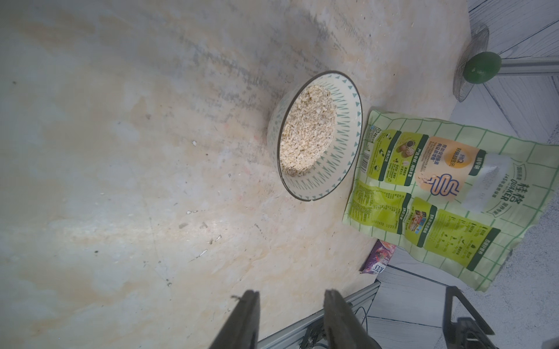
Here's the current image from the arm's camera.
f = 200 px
Along where the gripper points, the separation between its tips and the breakfast bowl @ x=309, y=187 is 0.137 m.
Right now, the oat bag @ x=455, y=187 is 0.276 m from the gripper tips.
